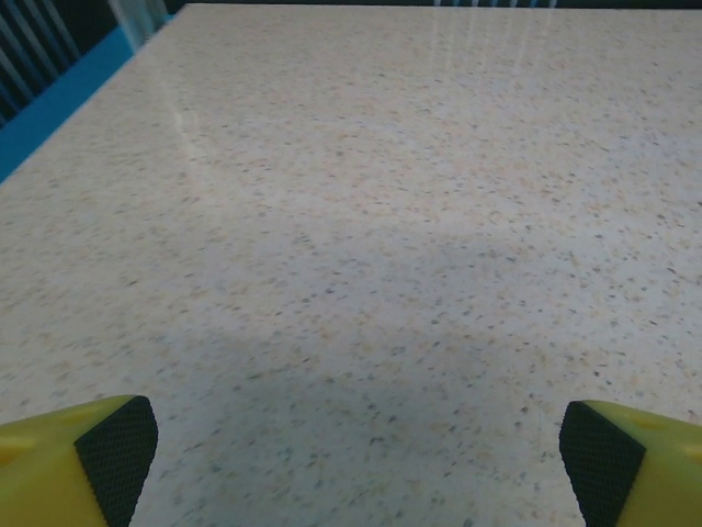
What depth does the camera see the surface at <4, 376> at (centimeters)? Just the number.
19.5
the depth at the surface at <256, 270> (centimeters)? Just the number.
22.5
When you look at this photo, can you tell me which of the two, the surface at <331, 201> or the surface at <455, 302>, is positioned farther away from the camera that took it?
surface at <331, 201>
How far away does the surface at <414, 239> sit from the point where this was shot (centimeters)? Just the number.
23.2
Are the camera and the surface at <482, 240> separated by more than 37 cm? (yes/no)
No
